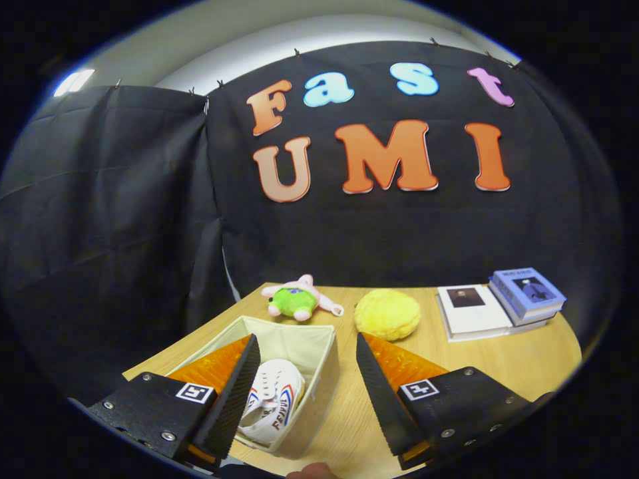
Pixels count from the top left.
> For this image, determine the depth of the round yellow fuzzy plush ball @ (387, 314).
[A] 18 in
[B] 64 in
[C] 42 in
[D] 27 in
A
> For this image, determine the depth of the light wooden worktop @ (474, 359).
[A] 12 in
[B] 26 in
[C] 53 in
A
> For this image, determine the depth of the surface at (393, 334).
[A] 17 in
[B] 34 in
A
> For this image, determine the depth of the surface at (204, 143).
[A] 12 in
[B] 82 in
[C] 43 in
[D] 22 in
C
